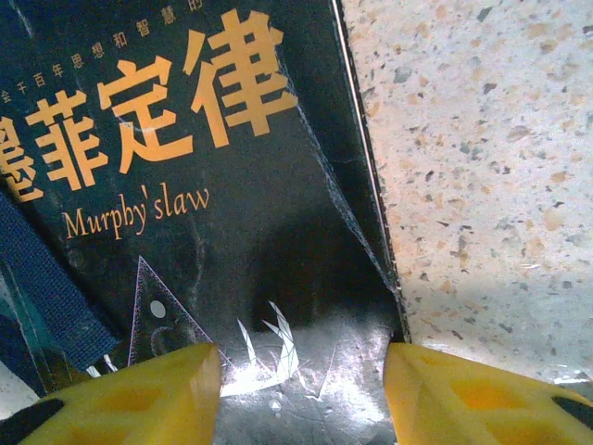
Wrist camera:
The distance from the camera to the glossy cover at pixel (186, 168) is 9.6 cm.
The spot at (539, 407) lies at roughly 5.9 cm from the camera.
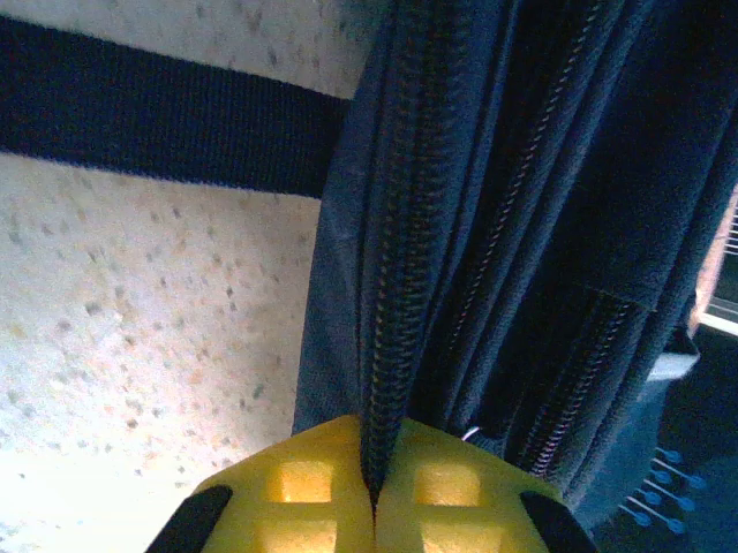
The distance from the camera to the black strap at pixel (150, 121) is 10.1 cm.
The spot at (671, 153) lies at roughly 8.8 cm from the camera.
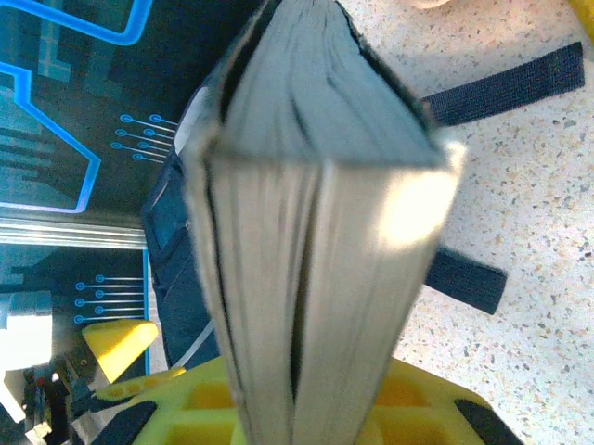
The distance from the camera to the thick black book at pixel (316, 232) is 4.5 cm.
The spot at (511, 358) lies at roughly 20.2 cm from the camera.
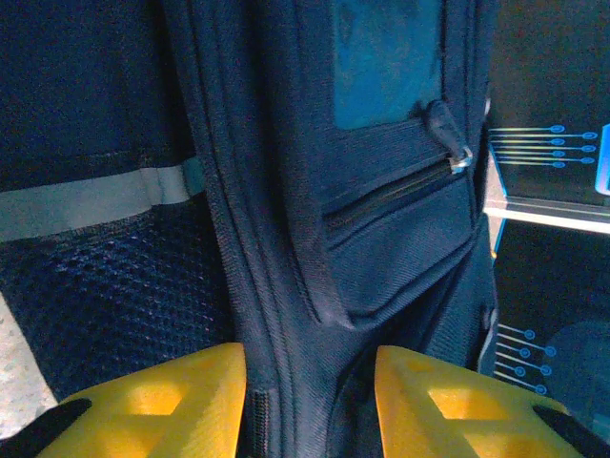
The distance from the camera to the spot at (585, 200) is 69.9 cm.
The spot at (424, 388) lies at roughly 6.9 cm from the camera.
